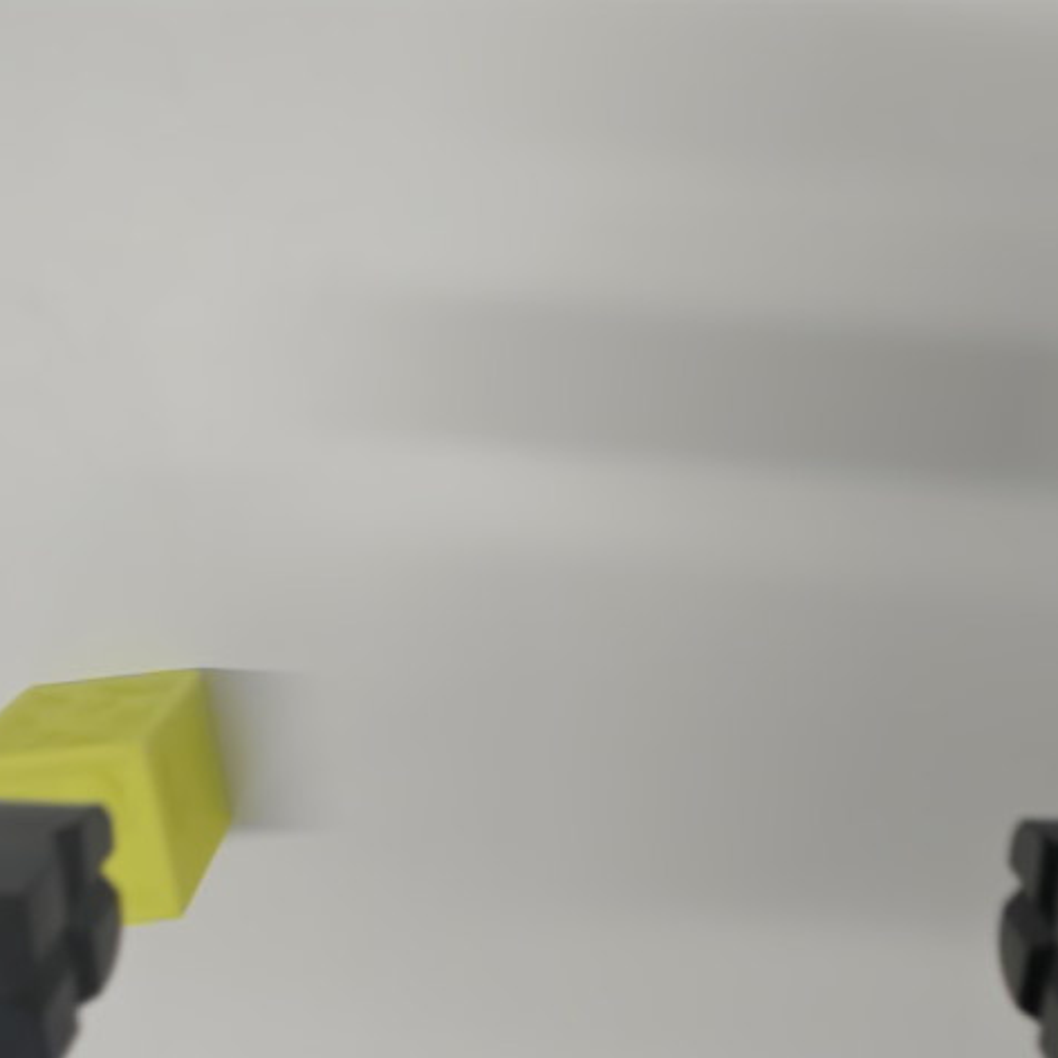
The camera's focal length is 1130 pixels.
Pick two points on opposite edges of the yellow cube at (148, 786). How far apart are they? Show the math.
Real size ≈ 7.1 cm
Opposite edges: (25, 693), (220, 840)
Size in the image = √((220 − 25)² + (840 − 693)²) = 244 px
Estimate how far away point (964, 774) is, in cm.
35.4
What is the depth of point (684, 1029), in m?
0.372
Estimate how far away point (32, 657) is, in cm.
34.4
